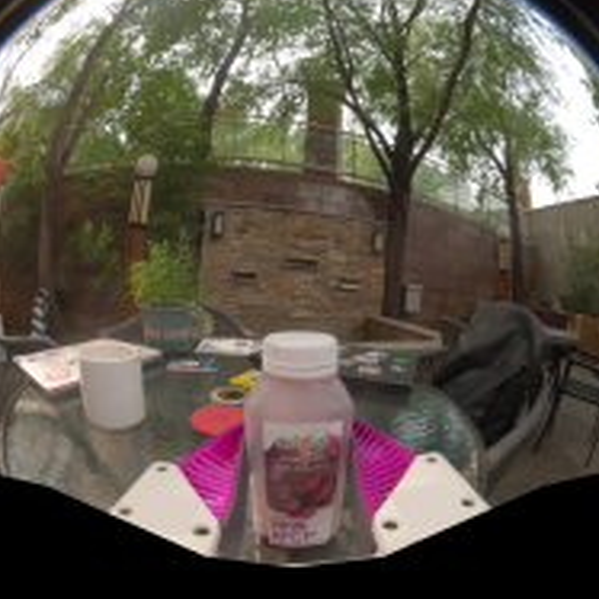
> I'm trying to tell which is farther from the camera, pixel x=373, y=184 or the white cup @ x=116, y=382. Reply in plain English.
Pixel x=373, y=184, it's more distant.
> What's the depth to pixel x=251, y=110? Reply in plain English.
I'd estimate 3.12 metres.
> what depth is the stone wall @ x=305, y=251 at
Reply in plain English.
Roughly 3.46 metres from the viewpoint.
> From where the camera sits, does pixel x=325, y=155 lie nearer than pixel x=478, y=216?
Yes
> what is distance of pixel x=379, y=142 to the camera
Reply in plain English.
Roughly 3.50 metres.
